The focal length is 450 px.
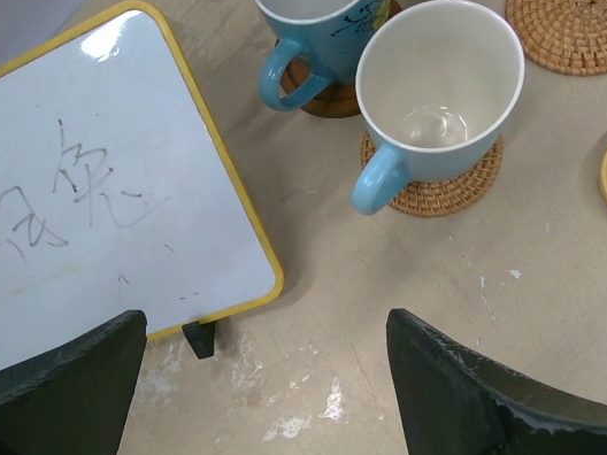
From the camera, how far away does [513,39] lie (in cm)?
22.5

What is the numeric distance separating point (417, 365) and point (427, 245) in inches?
8.67

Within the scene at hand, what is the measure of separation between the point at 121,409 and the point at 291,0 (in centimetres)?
28.1

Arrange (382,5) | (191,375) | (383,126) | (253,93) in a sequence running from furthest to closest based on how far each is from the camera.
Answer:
(253,93)
(191,375)
(383,126)
(382,5)

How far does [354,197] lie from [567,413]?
18.7 centimetres

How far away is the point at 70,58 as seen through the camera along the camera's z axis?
0.271m

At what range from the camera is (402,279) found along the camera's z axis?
12.83 inches

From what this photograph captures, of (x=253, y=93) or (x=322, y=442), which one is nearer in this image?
(x=322, y=442)

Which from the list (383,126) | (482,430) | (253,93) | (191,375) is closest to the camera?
(482,430)

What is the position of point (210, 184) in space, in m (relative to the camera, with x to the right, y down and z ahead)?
(-0.061, -0.028, 0.294)

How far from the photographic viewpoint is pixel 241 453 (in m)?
0.332

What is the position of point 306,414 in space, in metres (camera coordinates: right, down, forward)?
(0.002, 0.138, 0.325)

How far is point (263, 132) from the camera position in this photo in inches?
14.84

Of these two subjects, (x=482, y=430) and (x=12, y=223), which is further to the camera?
(x=12, y=223)

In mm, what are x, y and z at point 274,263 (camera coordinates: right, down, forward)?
(-21, 25, 313)

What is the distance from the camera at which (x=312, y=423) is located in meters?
0.323

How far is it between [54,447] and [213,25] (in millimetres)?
398

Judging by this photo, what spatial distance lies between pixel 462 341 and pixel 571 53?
0.214 m

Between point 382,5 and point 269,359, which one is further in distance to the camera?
point 269,359

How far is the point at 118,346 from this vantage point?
121 millimetres

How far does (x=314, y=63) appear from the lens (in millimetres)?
311

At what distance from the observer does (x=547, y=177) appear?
31.3cm

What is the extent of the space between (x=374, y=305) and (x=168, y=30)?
0.742 ft
